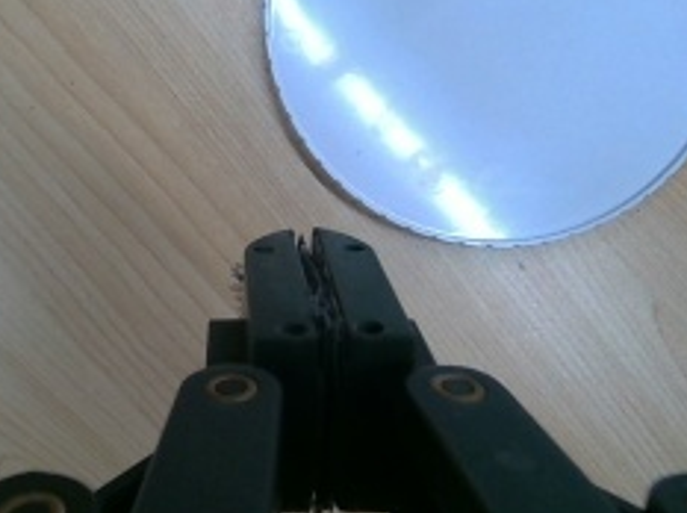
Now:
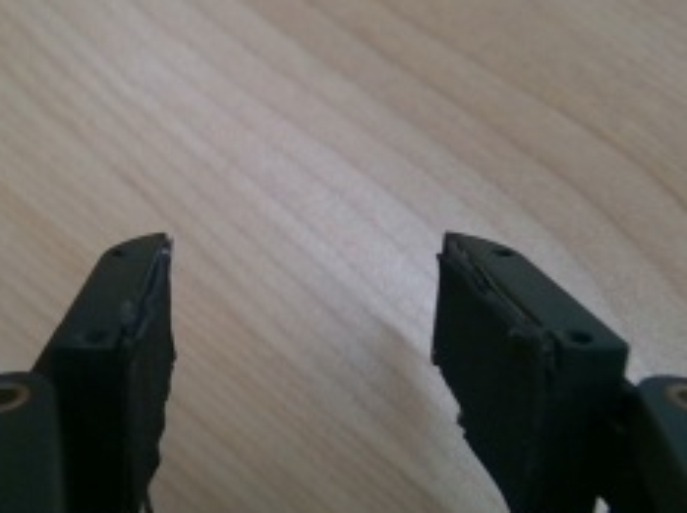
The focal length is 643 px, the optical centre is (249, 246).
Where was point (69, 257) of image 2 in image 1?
[109, 456]
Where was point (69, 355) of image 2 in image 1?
on the gripper
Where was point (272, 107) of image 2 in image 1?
hidden
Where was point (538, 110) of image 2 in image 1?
hidden
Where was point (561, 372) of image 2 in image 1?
on the gripper
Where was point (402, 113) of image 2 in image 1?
hidden
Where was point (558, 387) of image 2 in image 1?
on the gripper
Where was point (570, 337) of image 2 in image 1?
on the gripper
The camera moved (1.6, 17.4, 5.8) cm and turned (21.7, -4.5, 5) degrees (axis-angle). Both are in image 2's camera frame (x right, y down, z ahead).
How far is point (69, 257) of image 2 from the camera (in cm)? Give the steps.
Same point in image 1: (109, 456)
Lens distortion: small
With the camera's turn undone = (109, 456) rotated by (-21.7, 4.5, -5) degrees = (170, 788)
Shift in y = 788 - 257 = 531 px
Pixels from centre = 788 - 246 = 542 px
Depth = (focal length × move down - pixels from centre × move ahead) / shift = (643 × 17.4 - 542 × 5.8) / 531 = (11188.2 - 3143.6) / 531 = 8044.6 / 531 = 15.1 cm
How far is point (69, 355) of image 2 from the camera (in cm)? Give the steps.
Same point in image 1: it moves with the camera, so can't triangulate
Estimated depth ≈ 7.1 cm
